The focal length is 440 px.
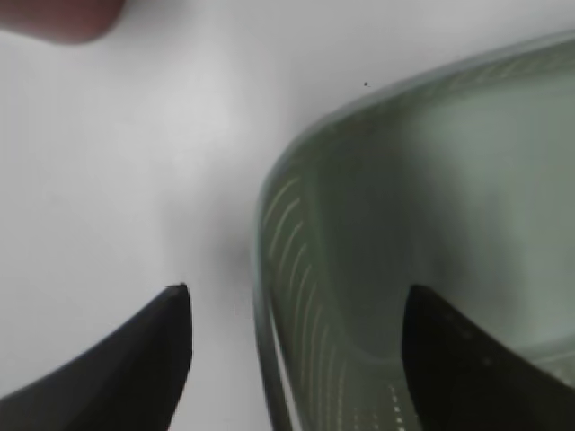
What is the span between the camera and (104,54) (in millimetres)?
179

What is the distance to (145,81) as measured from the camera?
0.604ft

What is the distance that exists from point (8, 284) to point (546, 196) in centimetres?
23.3

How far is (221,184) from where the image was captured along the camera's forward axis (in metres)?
0.198

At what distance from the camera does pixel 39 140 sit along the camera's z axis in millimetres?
185

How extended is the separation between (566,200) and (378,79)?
9.2cm

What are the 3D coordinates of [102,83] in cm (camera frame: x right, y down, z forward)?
(-7.6, -4.8, 18.2)

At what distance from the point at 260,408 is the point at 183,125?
148 mm

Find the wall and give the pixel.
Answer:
(279, 269)

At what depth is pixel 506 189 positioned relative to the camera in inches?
7.16

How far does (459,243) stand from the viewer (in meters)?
0.184

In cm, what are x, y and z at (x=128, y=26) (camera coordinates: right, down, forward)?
(-6.3, -6.9, 17.6)

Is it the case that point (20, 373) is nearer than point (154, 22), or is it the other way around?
point (154, 22)

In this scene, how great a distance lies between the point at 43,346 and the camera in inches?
8.12

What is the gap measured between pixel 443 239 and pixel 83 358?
5.68 inches

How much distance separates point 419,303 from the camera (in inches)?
4.17

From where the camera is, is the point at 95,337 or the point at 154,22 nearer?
the point at 154,22
